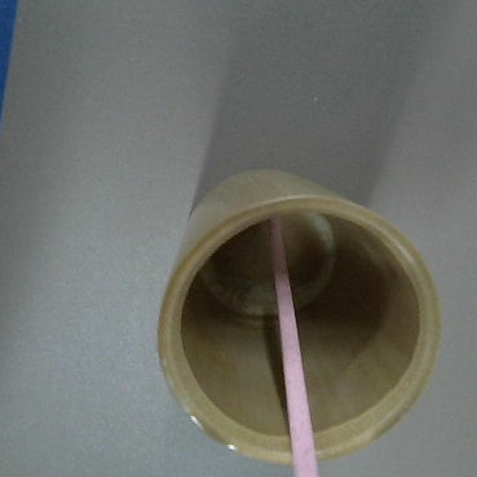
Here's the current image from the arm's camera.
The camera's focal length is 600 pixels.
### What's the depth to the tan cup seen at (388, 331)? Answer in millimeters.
around 209mm

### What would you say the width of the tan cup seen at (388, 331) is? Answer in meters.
around 0.085m

